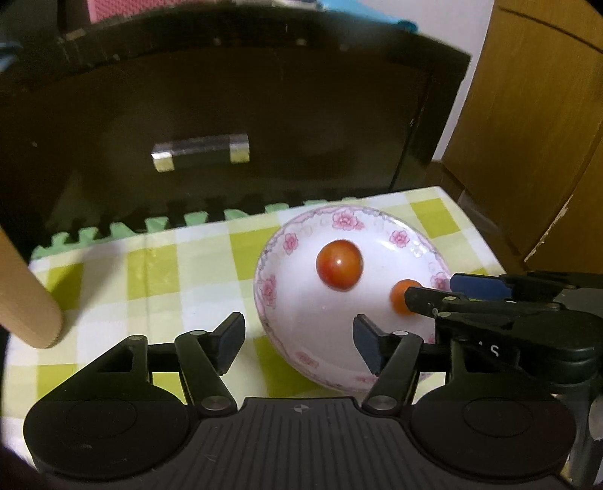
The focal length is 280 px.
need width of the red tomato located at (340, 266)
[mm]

The breadth of the red tomato located at (340, 266) is about 42 mm.

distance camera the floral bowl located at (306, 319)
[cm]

The camera is separated from the floral bowl located at (306, 319) by 23.2 cm.

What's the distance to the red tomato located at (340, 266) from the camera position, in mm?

The distance from the camera to the red tomato located at (340, 266) is 237 mm.

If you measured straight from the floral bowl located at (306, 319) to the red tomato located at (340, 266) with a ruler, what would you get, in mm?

The actual distance between the floral bowl located at (306, 319) and the red tomato located at (340, 266) is close to 53 mm.

